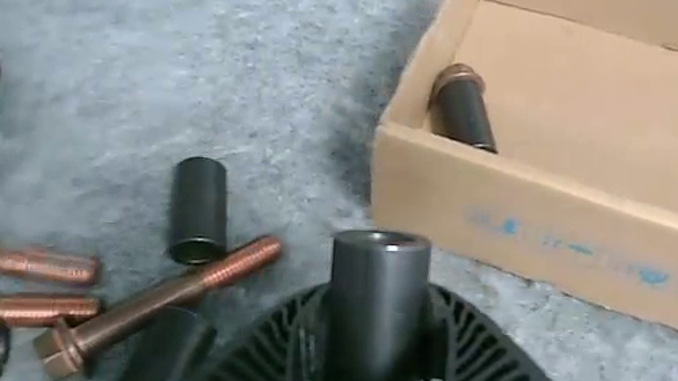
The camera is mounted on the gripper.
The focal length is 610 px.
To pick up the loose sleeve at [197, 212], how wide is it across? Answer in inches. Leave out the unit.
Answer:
0.7
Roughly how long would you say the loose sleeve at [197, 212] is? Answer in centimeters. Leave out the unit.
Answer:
3.7
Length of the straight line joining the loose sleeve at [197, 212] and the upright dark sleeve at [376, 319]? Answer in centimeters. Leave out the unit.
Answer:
10.1
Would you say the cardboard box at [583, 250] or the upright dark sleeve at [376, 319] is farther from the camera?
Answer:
cardboard box
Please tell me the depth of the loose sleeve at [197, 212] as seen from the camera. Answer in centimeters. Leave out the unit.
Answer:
19.2
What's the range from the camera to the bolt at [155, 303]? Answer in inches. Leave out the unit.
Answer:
7.1
